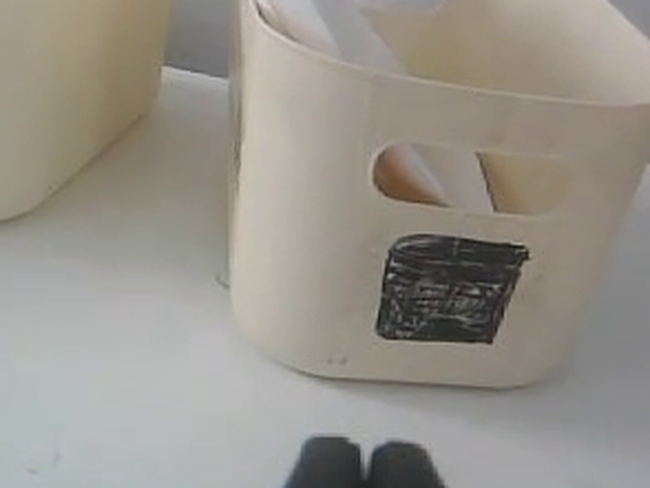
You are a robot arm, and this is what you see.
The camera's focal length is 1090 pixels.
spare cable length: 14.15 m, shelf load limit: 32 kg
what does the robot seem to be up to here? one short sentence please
the gripper seems to be approaching a cream plastic bin, maybe to grab it or something in it.
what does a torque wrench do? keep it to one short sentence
it tightens bolts to a set amount of turning force.
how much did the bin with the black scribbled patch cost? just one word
unknown
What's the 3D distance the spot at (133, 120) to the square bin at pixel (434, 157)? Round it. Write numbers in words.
Twenty-nine centimetres
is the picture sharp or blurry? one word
blurry
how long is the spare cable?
14.15 m
